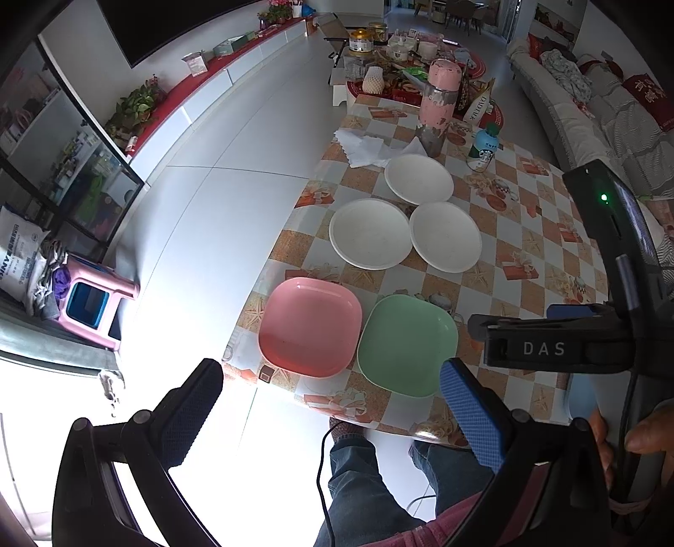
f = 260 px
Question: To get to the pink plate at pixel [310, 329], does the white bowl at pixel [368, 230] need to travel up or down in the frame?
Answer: down

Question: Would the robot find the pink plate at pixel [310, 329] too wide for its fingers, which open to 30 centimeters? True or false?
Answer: false

